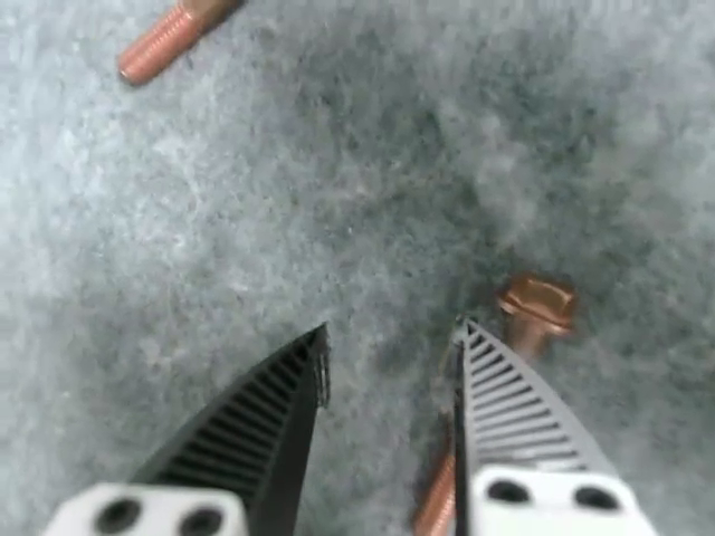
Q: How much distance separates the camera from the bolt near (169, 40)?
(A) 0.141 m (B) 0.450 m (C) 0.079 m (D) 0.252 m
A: A
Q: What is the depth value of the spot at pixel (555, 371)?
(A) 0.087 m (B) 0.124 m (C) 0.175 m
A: B
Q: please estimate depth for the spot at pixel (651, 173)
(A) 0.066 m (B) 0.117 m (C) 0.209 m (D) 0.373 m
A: B
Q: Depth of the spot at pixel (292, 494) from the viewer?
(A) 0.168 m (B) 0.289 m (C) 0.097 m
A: C
